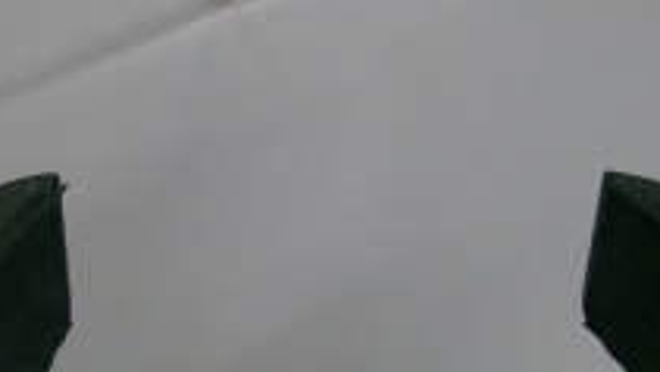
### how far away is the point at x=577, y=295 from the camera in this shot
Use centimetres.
18.3 centimetres

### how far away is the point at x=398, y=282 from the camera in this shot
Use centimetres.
18.2 centimetres

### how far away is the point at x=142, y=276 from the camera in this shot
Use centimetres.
17.7 centimetres

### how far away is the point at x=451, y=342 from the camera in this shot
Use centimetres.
17.2 centimetres

